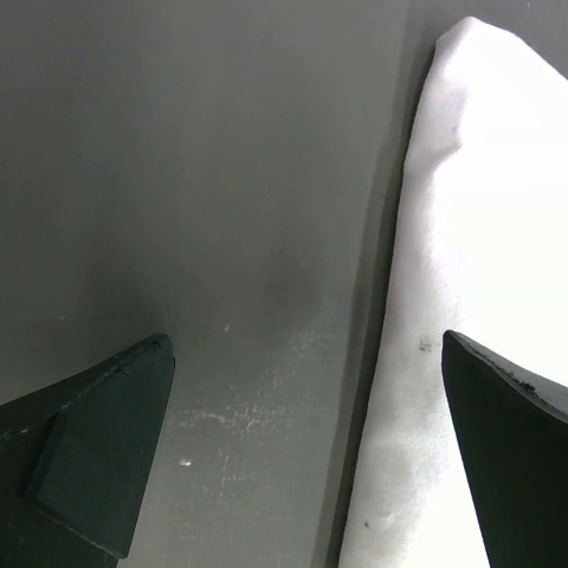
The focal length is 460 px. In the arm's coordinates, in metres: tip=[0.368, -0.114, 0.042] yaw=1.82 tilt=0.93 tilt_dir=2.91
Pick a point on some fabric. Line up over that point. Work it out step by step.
Fabric: pixel (536, 230)
Going straight down, the gripper lands at: (267, 331)
Offset right in the image ~ 0.112 m
Offset up in the image ~ 0.038 m
Image right, in the arm's axes = (cos(yaw), sin(yaw)) = (cos(1.82), sin(1.82)) = (-0.247, 0.969)
Image up, in the arm's axes = (-sin(yaw), cos(yaw)) = (-0.969, -0.247)
Move = offset right * image right + offset up * image up = 0.112 * (-0.247, 0.969) + 0.038 * (-0.969, -0.247) = (-0.064, 0.099) m
Target = tip + move = (0.368, -0.114) + (-0.064, 0.099) = (0.304, -0.015) m
Distance to move = sqrt((-0.064)**2 + 0.099**2) = 0.118 m
Lined up before the move (within 0.02 m)? 0.118 >= 0.02, so no
